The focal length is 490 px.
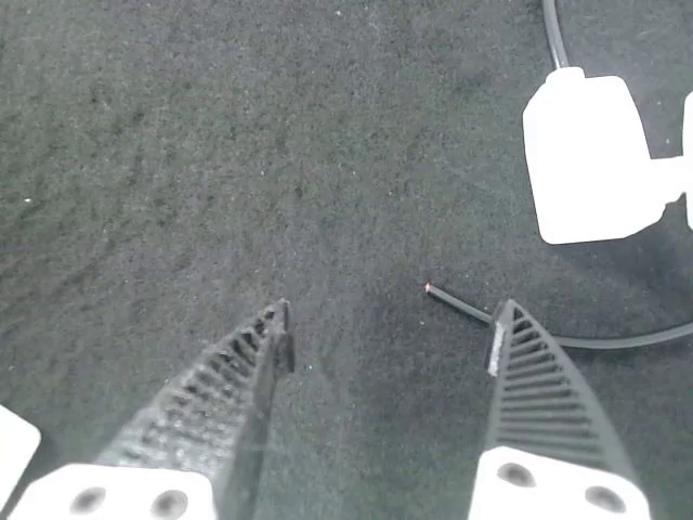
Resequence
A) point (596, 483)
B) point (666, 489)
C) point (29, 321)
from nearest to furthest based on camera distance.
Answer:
point (596, 483), point (666, 489), point (29, 321)

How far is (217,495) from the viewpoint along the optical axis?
7.5 centimetres

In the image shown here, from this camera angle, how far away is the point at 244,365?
0.10m

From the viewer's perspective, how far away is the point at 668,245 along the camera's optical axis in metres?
0.16

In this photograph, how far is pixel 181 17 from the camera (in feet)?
0.61

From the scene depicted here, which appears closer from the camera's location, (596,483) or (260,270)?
(596,483)

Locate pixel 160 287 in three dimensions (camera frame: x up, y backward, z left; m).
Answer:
(-0.012, -0.165, 0.060)

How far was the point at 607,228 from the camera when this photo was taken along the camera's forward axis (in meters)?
0.15

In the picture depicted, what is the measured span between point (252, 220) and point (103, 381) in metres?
0.07

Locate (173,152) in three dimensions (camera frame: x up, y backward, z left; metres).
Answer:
(0.036, -0.175, 0.059)

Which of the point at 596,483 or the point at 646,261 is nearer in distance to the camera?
the point at 596,483

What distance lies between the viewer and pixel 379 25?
17.9 cm

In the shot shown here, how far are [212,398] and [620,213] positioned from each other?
0.12 metres

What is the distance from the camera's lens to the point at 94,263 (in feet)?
0.55

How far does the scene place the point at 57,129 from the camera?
0.593 feet

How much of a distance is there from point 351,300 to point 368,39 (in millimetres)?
95

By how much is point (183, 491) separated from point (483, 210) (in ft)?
0.41

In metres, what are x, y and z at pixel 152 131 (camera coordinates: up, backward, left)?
(0.043, -0.177, 0.068)

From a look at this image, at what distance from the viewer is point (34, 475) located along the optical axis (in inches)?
6.14

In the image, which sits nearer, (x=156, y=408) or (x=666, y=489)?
(x=156, y=408)

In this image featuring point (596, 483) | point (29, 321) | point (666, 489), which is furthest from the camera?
point (29, 321)

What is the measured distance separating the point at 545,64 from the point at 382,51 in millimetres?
57

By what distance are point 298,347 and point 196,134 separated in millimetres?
84
